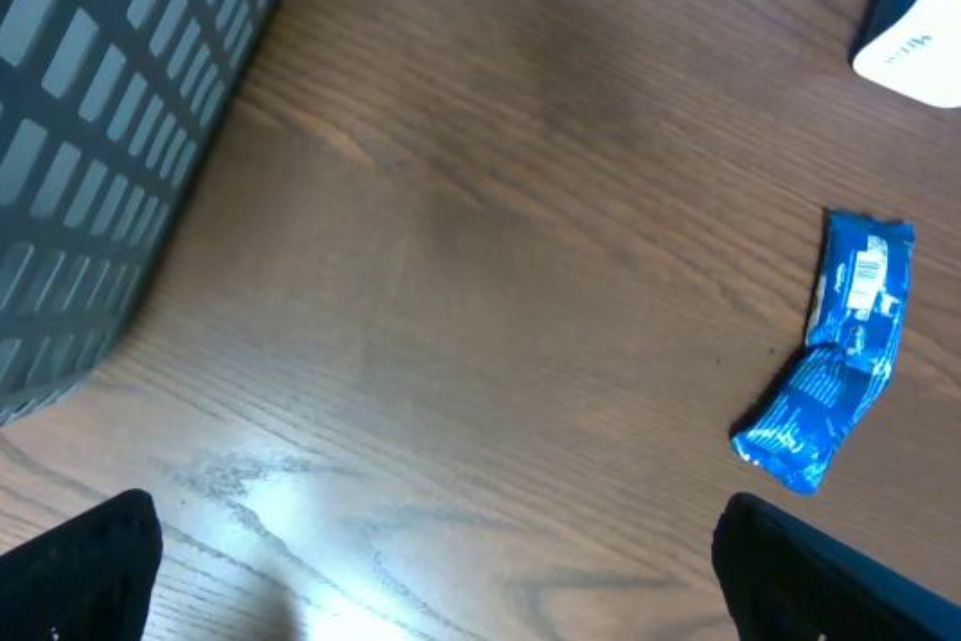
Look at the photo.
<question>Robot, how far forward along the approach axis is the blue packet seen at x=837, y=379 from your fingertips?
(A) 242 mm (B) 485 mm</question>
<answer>(A)</answer>
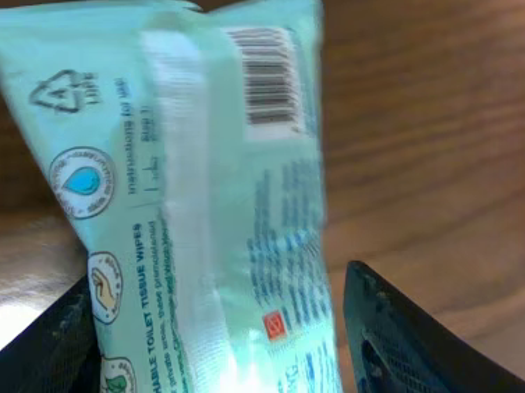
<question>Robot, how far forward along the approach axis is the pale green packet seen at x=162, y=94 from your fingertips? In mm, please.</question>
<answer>9 mm.</answer>
